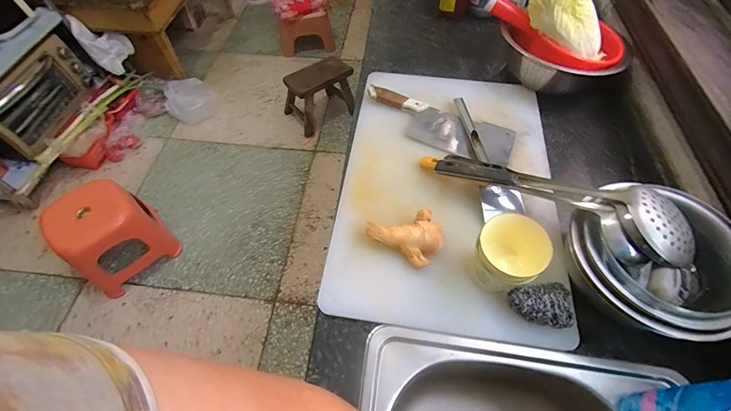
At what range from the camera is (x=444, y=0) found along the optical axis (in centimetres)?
87.4

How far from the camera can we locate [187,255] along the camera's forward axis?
1379 millimetres

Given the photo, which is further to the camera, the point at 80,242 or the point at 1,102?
the point at 1,102

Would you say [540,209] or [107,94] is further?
[107,94]

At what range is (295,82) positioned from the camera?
155.3 cm

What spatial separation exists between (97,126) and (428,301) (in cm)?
178.0

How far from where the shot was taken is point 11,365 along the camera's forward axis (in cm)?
11.5

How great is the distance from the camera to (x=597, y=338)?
0.583m

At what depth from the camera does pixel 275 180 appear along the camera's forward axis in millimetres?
1585

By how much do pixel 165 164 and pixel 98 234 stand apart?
0.581 metres

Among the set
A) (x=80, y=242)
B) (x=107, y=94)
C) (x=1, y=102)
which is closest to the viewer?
(x=80, y=242)

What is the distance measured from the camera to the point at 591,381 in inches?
16.91

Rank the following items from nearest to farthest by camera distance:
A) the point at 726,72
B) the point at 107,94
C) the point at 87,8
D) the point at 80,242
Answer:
1. the point at 726,72
2. the point at 80,242
3. the point at 87,8
4. the point at 107,94

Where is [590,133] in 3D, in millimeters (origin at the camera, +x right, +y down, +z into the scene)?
(442, -142, 663)

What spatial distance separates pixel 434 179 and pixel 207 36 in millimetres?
2276

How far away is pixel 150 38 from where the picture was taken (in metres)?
1.639

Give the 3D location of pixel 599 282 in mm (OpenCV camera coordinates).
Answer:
(307, 101, 442)

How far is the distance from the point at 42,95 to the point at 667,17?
84.50 inches

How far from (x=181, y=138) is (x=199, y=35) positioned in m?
0.891

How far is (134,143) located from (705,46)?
1984mm

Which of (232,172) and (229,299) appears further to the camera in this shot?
(232,172)

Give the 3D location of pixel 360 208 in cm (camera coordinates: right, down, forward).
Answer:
(-0.8, 0.4, 56.2)

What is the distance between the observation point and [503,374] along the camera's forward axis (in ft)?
1.711
